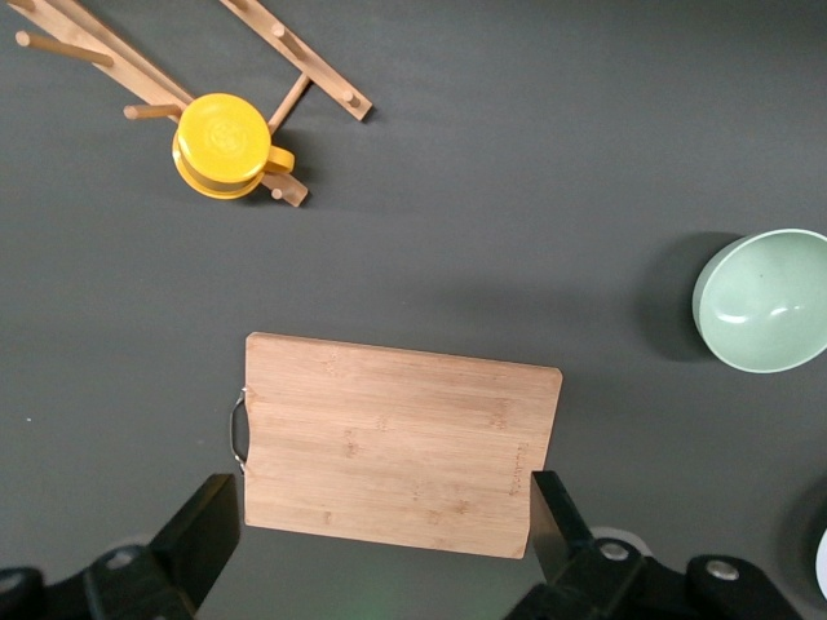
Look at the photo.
Query: Check whether the cutting board @ column 401, row 446 sits less than 800 mm away from the jaw tips.
(a) No
(b) Yes
Result: b
